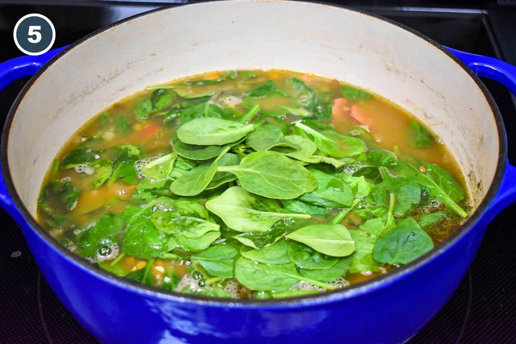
1. Give me the depth of the fresh spinach leaf @ x=248, y=211. No need to be exact. Answer in a sentence.
The fresh spinach leaf @ x=248, y=211 sits 46 centimetres from the camera.
2. Find the distance between the spinach stem @ x=389, y=212 and the camera. No need to be exact. Answer in a sentence.
In camera coordinates, the spinach stem @ x=389, y=212 has a depth of 47 centimetres.
3. From this vantage point, how far off is the wilted spinach leaf @ x=403, y=243? No need to be exact. Answer in a sentence.
The range from the camera to the wilted spinach leaf @ x=403, y=243 is 45 centimetres.
4. Measure the fresh spinach leaf @ x=248, y=211 to the spinach stem @ x=389, y=212, straight line. No need to be exact. Answer in a sentence.
The 3D distance between the fresh spinach leaf @ x=248, y=211 and the spinach stem @ x=389, y=212 comes to 9 centimetres.
